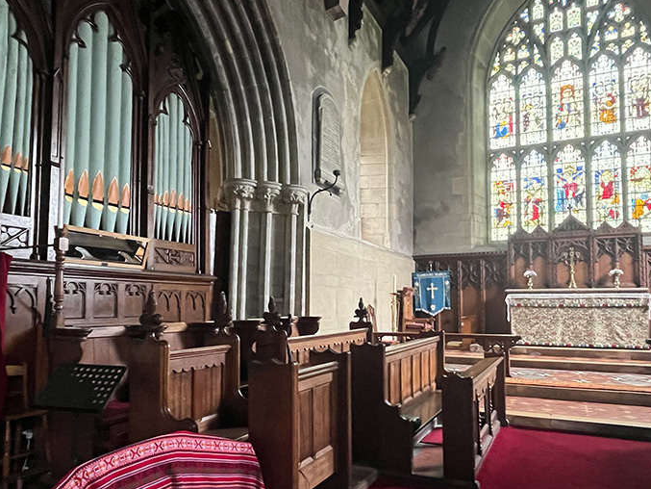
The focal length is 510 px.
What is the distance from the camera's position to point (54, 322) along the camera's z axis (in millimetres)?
3736

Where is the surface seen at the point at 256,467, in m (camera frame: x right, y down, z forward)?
(-0.31, 1.02, 2.29)

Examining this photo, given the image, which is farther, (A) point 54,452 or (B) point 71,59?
(B) point 71,59

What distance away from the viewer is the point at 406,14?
30.3ft

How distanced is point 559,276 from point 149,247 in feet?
23.2

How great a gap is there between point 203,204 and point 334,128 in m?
2.34

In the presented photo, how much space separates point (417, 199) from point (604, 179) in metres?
3.61

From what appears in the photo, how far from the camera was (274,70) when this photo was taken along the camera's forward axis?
628 cm

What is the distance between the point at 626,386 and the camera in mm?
5520

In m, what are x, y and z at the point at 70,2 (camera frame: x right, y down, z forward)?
(-2.28, -2.15, 4.85)

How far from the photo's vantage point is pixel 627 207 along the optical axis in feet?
31.3

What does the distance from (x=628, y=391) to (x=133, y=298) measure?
5.16 meters

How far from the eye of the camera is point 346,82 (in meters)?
8.09

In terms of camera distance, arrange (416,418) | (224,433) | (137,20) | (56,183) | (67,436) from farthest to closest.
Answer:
(137,20), (56,183), (416,418), (224,433), (67,436)

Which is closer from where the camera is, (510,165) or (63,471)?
(63,471)

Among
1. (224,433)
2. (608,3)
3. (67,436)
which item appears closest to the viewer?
(67,436)

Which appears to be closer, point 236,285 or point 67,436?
point 67,436

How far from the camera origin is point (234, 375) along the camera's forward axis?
11.2ft

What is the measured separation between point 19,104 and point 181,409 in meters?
2.96

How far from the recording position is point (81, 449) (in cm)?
191

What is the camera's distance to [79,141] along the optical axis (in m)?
4.80

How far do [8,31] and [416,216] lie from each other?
8100 millimetres

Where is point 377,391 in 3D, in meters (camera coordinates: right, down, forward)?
(0.37, 1.03, 3.49)
